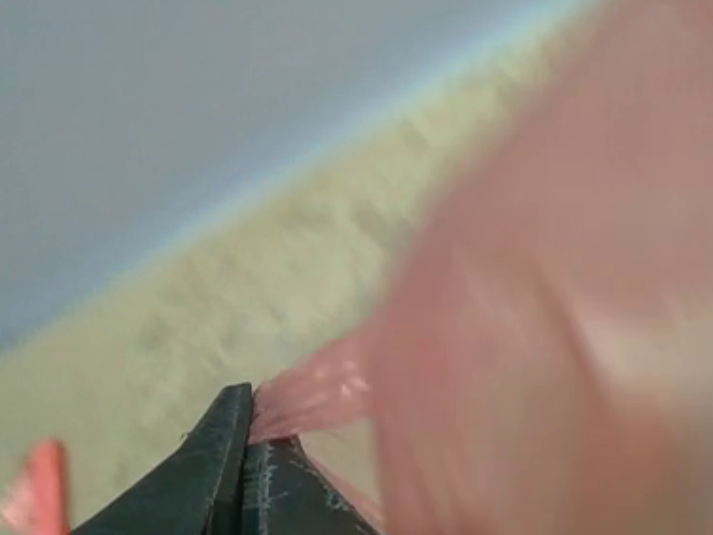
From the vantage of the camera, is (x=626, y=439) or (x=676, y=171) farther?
(x=676, y=171)

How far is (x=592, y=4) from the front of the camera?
508 millimetres

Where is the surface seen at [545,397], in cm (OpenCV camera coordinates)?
(9.6, 6.7, 38.5)

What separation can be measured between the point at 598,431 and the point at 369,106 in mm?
283

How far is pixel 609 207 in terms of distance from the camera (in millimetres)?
425

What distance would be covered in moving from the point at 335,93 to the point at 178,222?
152 millimetres

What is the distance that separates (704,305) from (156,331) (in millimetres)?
345

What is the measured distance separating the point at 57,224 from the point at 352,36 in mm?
254

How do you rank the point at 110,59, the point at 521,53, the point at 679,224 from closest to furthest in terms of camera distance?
1. the point at 679,224
2. the point at 110,59
3. the point at 521,53

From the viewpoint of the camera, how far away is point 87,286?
22.07 inches

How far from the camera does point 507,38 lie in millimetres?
522

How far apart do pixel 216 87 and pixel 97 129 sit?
8.5 centimetres

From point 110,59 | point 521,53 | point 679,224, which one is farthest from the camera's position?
point 521,53

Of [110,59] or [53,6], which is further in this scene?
[110,59]

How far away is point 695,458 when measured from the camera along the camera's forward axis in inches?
13.68

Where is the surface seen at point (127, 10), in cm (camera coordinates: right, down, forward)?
(-13.6, -15.3, 43.0)

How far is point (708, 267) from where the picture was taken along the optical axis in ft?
1.27

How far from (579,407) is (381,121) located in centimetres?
24.9

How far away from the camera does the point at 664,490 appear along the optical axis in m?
0.34

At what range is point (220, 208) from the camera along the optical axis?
54.6 centimetres

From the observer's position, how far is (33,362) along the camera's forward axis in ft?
1.79

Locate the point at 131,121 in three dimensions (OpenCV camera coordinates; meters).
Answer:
(-0.153, -0.099, 0.492)

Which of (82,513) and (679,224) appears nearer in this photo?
(679,224)
